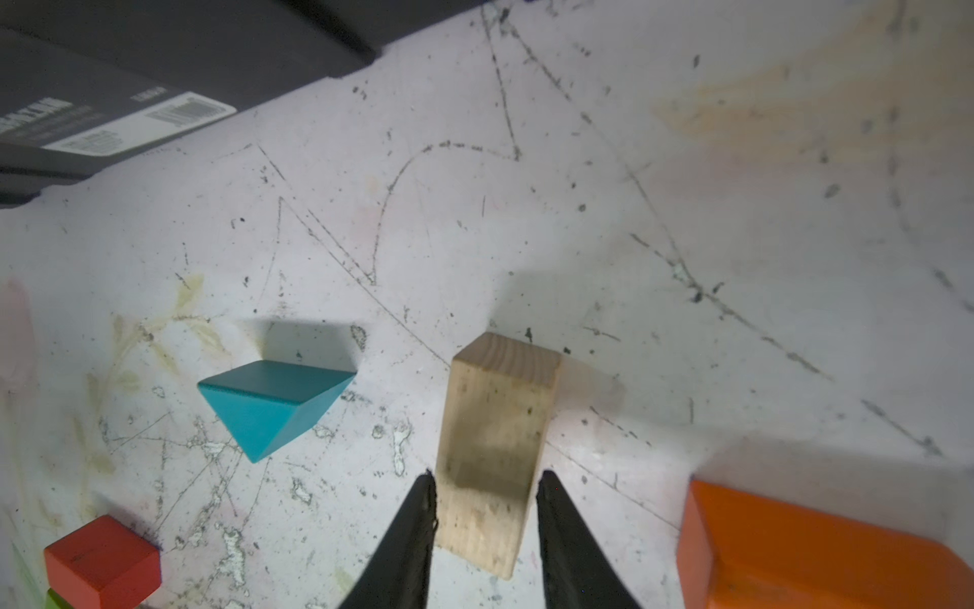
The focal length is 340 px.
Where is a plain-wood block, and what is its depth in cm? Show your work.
Location: (502, 385)
Endpoints: (439, 442), (537, 465)
Span in the image = √((537 − 439)² + (465 − 442)²) = 101 px
True span ≈ 2.9 cm
Distance = focal length × true span / span in the image = 340 × 2.9 / 101 = 9.8 cm
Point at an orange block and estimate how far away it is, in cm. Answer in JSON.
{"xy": [762, 552], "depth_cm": 8.5}
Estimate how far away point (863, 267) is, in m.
0.087
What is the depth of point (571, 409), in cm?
11.8
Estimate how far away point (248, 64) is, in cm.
10.8
